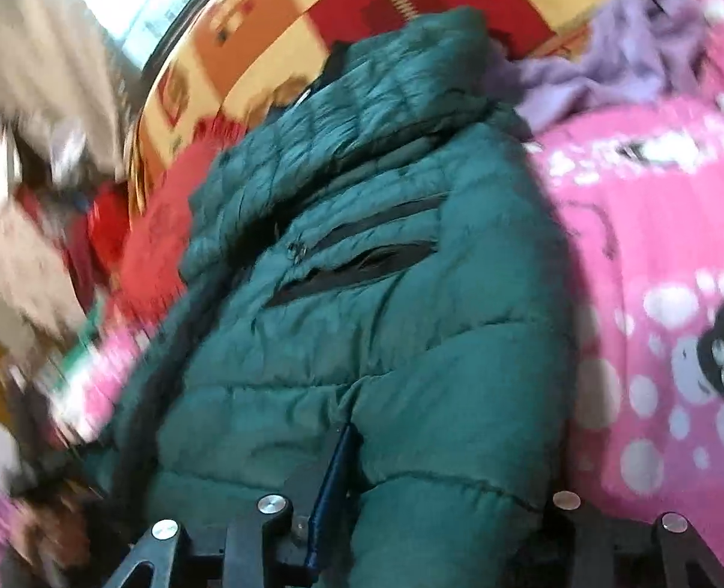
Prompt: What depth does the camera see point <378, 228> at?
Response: The camera is separated from point <378, 228> by 18.7 cm.

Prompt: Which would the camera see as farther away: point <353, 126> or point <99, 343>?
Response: Given point <353, 126> and point <99, 343>, the farther one from the lens is point <99, 343>.

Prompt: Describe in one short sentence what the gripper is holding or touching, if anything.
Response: The gripper seems to be at the near end of the green quilted jacket, but a firm grip on it isn't clearly visible.

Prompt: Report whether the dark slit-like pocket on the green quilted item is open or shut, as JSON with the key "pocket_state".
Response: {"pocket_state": "open"}

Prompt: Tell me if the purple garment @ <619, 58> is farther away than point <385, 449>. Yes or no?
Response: yes

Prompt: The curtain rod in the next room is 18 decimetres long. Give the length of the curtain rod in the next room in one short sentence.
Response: The curtain rod in the next room is 18 decimetres long.

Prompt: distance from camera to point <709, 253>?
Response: The camera sees point <709, 253> at a depth of 8.2 cm.

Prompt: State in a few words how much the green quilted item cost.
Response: Can't tell from the photo.

